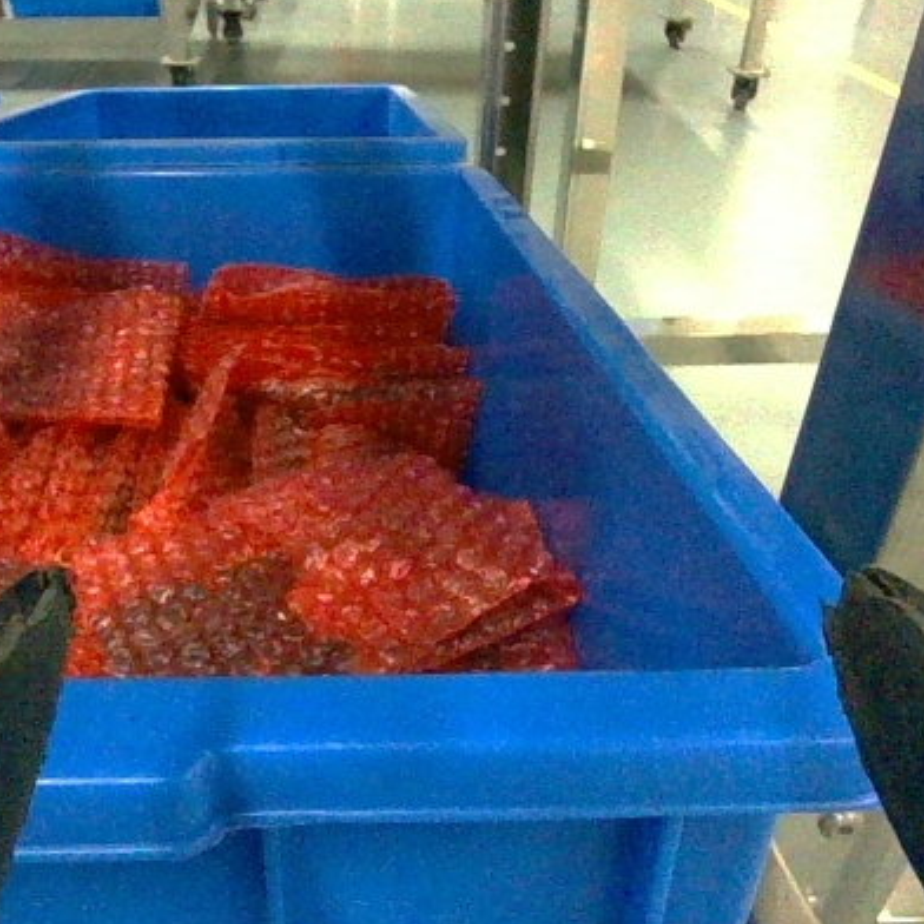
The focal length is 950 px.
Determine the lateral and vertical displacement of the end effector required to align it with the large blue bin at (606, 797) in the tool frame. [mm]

right 28 mm / down 55 mm

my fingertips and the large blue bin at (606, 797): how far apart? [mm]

about 64 mm

